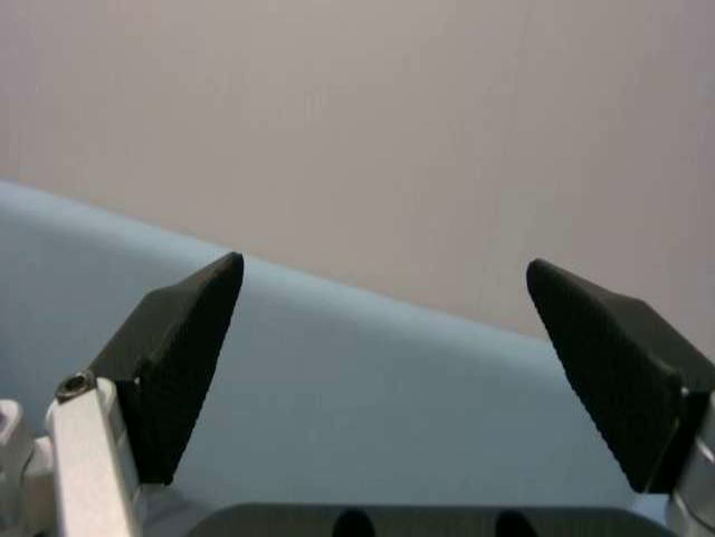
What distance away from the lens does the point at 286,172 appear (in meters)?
0.793

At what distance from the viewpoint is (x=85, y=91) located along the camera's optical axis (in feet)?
2.808

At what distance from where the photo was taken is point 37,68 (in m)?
0.872

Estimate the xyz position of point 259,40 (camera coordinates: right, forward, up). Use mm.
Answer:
(-206, 784, 376)

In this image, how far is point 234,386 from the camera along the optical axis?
0.504 meters

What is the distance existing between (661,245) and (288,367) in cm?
72.6

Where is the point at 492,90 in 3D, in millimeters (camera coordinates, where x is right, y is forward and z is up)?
(276, 719, 271)

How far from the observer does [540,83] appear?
0.704 meters

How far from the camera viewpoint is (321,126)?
2.547ft

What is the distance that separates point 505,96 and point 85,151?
0.963 metres

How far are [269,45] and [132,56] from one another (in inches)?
13.21

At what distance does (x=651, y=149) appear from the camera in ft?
2.234

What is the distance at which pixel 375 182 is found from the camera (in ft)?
2.514

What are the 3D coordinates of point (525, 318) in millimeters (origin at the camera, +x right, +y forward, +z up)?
(350, 735, -72)

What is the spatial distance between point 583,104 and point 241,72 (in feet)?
2.315

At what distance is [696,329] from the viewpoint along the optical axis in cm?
68.6

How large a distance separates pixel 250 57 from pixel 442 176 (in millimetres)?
460

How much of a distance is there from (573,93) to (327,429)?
2.159ft

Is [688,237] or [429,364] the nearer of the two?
[429,364]

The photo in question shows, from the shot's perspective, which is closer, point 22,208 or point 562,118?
point 22,208

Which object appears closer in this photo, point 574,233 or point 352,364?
point 352,364
